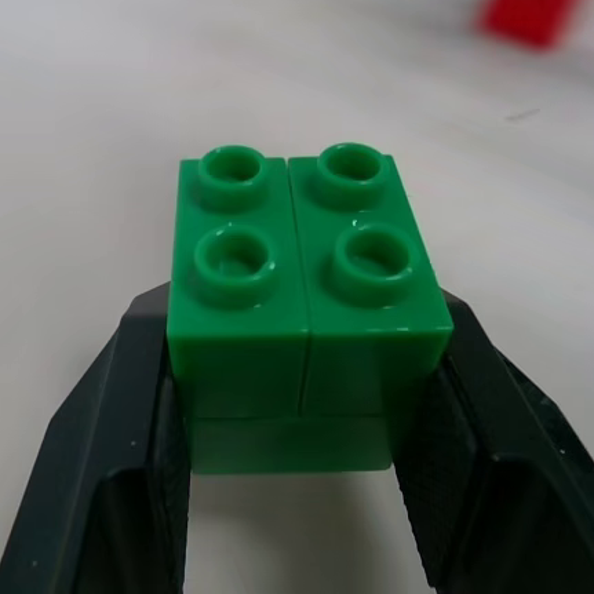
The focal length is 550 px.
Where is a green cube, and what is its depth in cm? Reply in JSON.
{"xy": [305, 288], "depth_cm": 6.9}
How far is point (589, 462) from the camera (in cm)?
6.0
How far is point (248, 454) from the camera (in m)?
0.083
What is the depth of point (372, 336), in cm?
6.4
